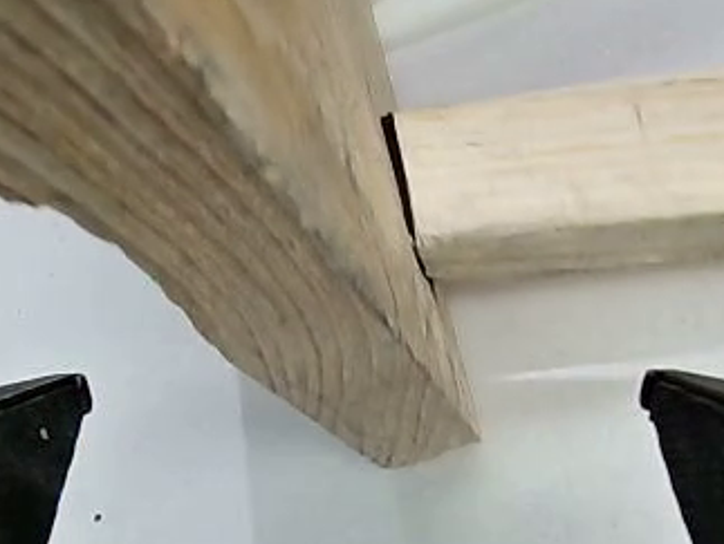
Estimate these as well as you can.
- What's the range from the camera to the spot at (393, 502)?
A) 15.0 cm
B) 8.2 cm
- A
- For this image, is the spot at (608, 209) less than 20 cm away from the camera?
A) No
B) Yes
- B
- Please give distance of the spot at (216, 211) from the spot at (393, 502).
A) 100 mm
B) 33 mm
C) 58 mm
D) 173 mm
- A
